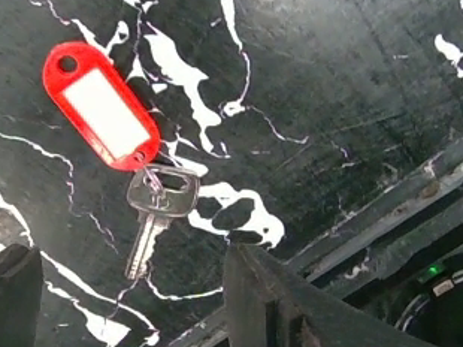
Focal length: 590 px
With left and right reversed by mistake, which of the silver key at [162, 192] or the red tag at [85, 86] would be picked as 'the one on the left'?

the silver key

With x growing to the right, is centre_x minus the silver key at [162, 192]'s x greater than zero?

yes

